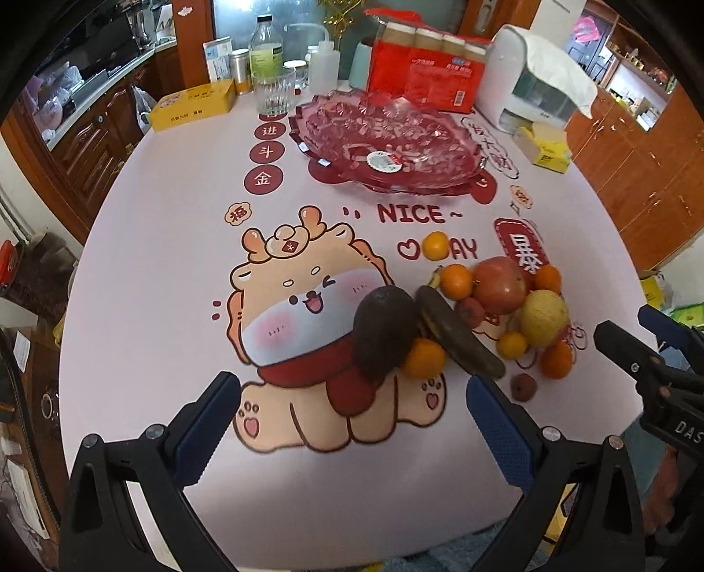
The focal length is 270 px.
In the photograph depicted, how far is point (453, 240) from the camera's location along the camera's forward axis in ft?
1.07

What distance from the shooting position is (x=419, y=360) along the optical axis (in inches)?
8.85

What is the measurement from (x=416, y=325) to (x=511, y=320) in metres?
0.15

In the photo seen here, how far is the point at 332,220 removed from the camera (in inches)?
12.39

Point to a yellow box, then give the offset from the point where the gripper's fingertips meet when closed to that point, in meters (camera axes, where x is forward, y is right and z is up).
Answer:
[194, 106], offset (0.236, -0.309, 0.415)

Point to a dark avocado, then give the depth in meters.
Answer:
(382, 335), 0.217 meters

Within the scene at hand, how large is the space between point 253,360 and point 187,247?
0.536ft

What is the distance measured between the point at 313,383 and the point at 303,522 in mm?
139

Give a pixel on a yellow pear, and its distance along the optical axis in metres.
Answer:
(544, 318), 0.228 metres

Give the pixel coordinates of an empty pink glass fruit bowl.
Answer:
(387,141)

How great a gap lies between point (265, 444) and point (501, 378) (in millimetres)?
240

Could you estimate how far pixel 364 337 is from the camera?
221mm

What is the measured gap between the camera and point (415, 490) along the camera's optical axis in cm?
20.5

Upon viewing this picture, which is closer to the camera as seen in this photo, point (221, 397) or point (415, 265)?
point (221, 397)

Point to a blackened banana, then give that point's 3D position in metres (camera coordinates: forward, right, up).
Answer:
(458, 339), at (0.226, 0.096, -0.036)

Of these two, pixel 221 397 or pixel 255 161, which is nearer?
pixel 221 397

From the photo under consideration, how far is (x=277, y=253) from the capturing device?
28.8 cm

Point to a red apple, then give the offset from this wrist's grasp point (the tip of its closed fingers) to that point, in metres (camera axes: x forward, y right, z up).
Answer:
[502,285], offset (0.120, 0.158, 0.049)

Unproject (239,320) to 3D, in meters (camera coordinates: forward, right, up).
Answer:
(0.253, -0.111, -0.021)

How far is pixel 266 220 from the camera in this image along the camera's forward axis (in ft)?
1.00

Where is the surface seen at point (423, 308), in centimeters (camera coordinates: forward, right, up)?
(25.0, 6.9, -1.0)

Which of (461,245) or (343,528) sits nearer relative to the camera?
(343,528)

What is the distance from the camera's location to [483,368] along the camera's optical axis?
0.22 metres
